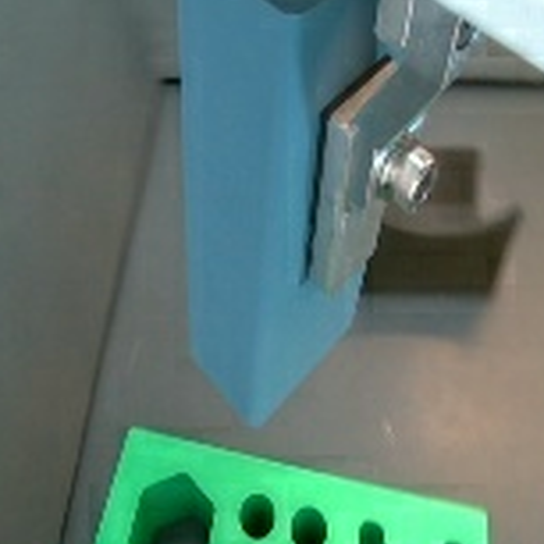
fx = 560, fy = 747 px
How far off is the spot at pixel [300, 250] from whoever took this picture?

13.9 centimetres

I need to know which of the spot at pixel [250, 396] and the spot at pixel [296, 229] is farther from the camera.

the spot at pixel [250, 396]

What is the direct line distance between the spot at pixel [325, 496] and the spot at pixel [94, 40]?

41.5 centimetres

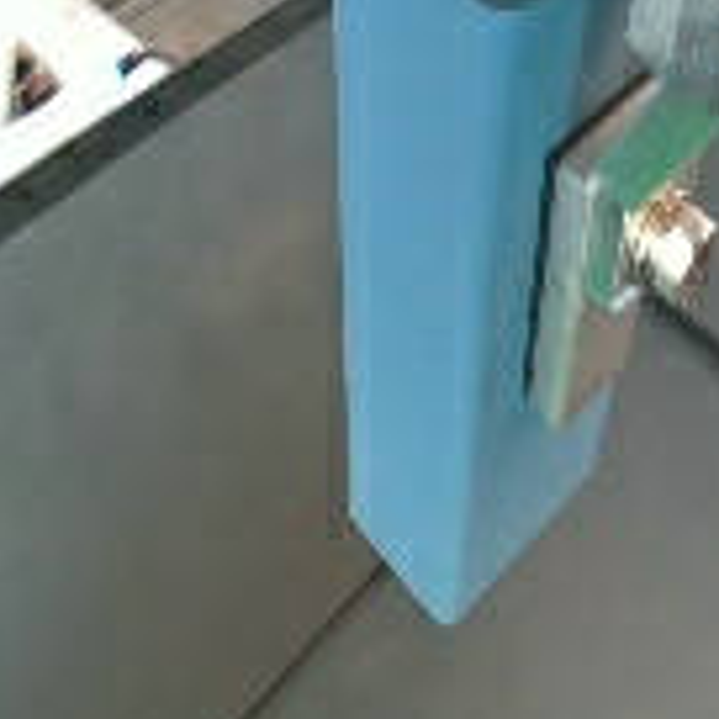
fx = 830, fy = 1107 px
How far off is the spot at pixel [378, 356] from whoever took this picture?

14.6 centimetres

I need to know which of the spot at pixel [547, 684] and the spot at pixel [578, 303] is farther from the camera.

the spot at pixel [547, 684]

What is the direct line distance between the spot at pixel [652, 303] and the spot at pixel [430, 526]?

45.7 centimetres

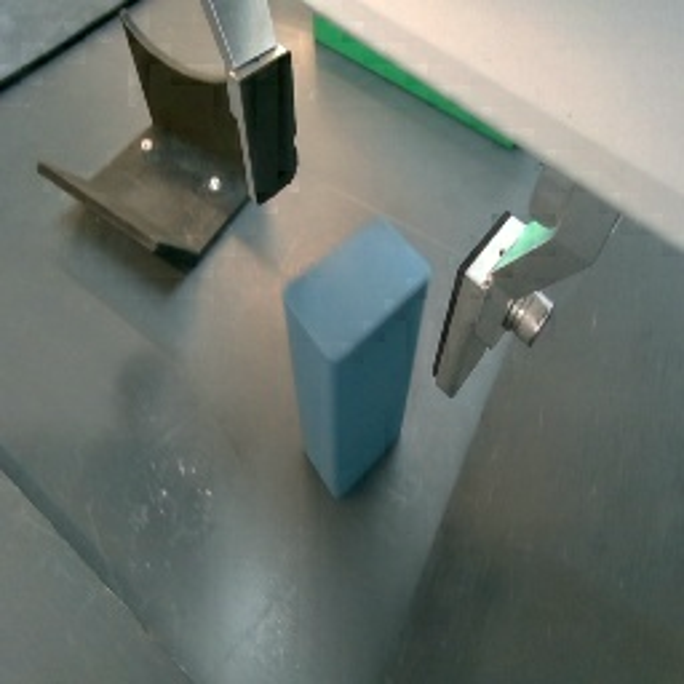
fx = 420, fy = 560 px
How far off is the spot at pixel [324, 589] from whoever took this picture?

20.3 centimetres

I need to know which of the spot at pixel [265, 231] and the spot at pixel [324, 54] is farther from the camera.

the spot at pixel [324, 54]

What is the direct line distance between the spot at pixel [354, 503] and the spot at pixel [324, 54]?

35.0 centimetres

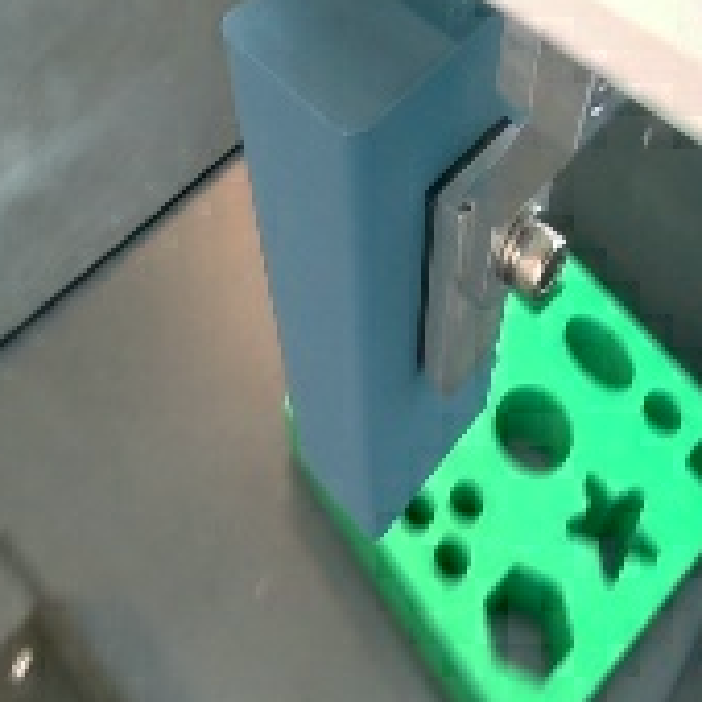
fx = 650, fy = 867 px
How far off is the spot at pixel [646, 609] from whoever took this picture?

36.6 centimetres

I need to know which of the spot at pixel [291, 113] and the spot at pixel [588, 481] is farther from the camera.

the spot at pixel [588, 481]

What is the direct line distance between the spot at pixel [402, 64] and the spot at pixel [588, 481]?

35.0 centimetres

